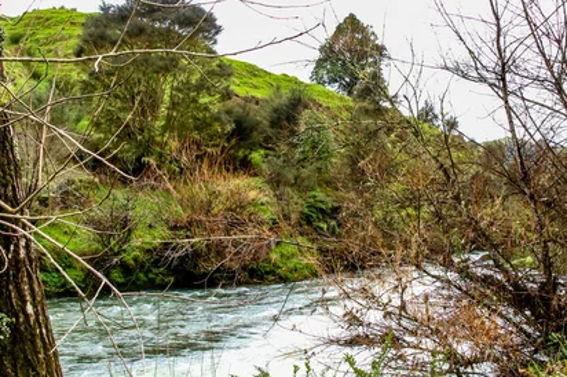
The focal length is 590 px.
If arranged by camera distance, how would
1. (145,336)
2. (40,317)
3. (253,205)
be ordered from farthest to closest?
1. (253,205)
2. (145,336)
3. (40,317)

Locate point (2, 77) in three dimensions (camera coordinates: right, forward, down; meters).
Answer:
(-1.38, 3.02, -0.55)

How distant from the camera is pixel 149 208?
51.5ft

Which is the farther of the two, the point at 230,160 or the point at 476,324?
the point at 230,160

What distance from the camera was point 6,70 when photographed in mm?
3543

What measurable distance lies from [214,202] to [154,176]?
1756 mm

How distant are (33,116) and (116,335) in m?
8.07

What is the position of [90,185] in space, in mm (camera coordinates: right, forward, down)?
(-4671, 14761, -87)

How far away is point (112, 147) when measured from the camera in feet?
56.9

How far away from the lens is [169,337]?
9226 mm

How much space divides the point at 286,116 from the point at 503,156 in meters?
16.0

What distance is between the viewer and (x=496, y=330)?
4.89 metres

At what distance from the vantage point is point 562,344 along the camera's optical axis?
15.6 feet

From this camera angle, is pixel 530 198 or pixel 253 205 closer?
pixel 530 198

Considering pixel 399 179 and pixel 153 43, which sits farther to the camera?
pixel 153 43

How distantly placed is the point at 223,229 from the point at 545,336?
3804 mm

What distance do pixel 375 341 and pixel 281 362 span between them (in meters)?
2.81

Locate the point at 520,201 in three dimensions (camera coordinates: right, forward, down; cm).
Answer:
(234, 564, 13)

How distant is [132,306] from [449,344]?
348 inches

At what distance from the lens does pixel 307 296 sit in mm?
10863

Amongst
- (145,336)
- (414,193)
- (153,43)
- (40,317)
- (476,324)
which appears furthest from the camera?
(153,43)

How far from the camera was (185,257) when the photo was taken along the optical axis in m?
14.1

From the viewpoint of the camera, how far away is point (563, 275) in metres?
5.42
